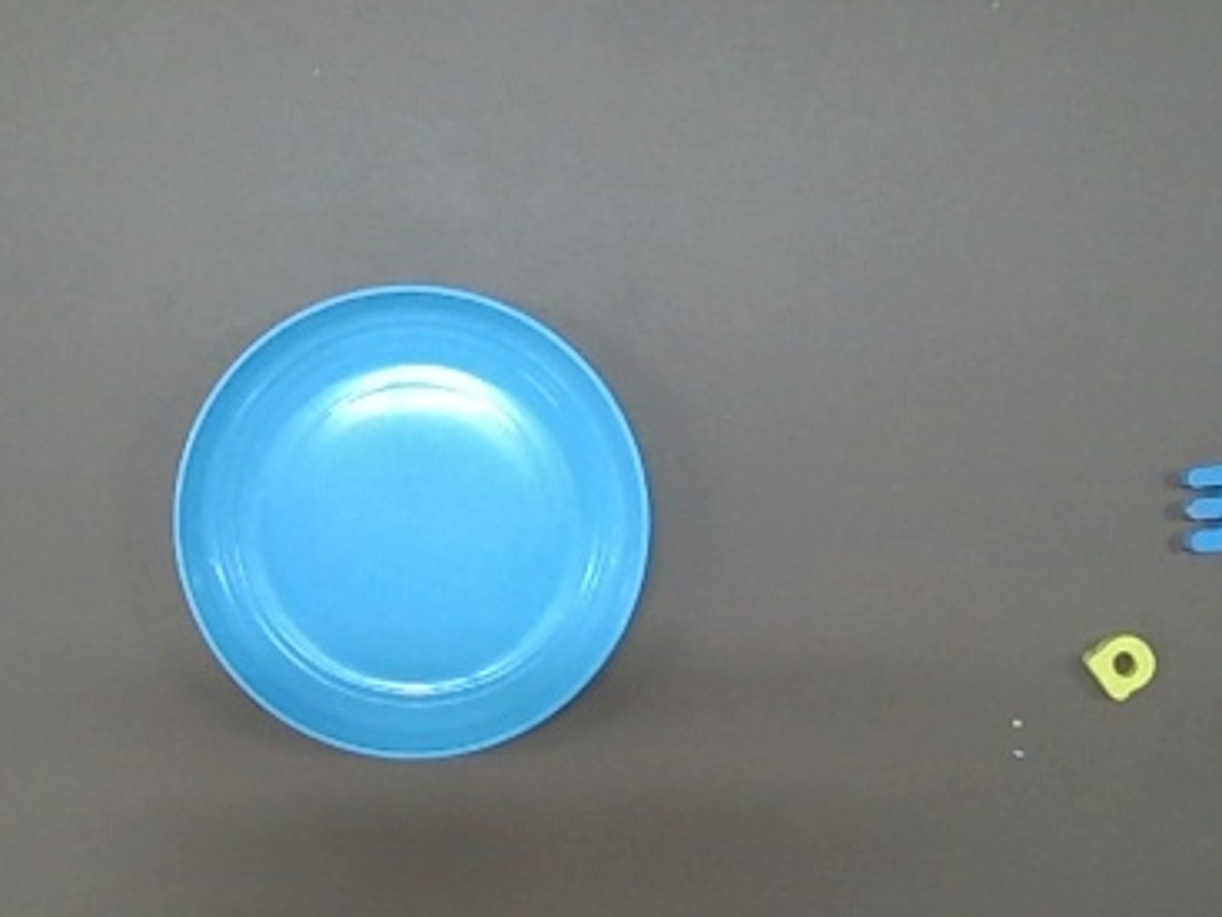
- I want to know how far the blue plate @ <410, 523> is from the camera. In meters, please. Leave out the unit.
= 0.552
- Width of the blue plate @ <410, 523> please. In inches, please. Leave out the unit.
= 7.8
